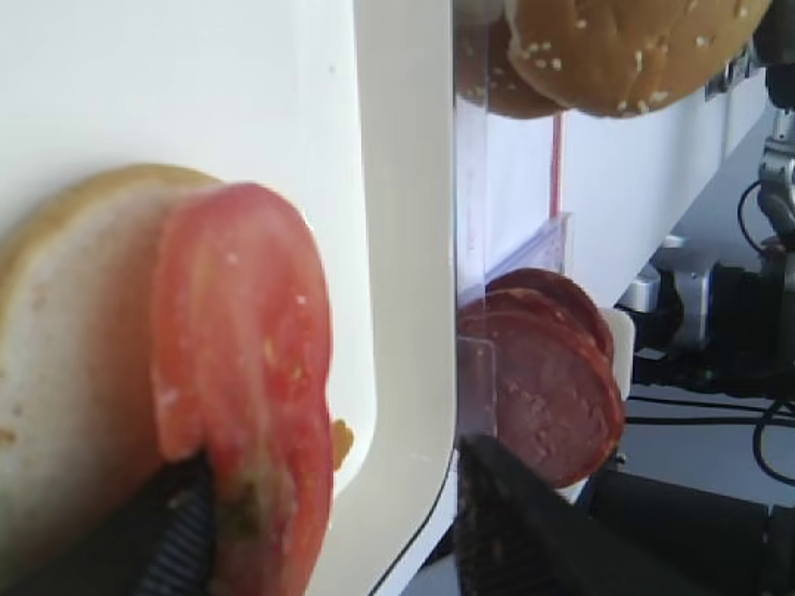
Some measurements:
Figure out the three-component gripper-frame offset to the red tomato slice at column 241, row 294.
[1] 0.7 in left; 1.3 in up; 0.2 in forward
[2] 0.7 in left; 1.3 in down; 0.2 in forward
[1] 0.7 in left; 1.3 in up; 0.2 in forward
